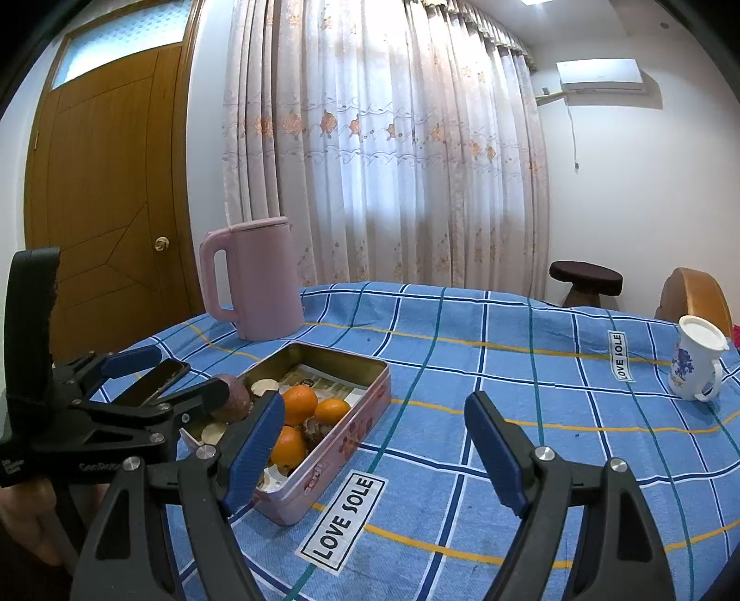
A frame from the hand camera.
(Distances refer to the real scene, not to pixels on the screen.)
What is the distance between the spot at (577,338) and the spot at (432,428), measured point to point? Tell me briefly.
About 10.9 in.

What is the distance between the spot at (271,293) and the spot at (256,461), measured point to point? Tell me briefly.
About 17.0 in.

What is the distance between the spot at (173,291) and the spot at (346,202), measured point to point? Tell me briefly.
About 32.7 in.

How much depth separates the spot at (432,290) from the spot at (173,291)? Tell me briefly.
About 17.1 in.

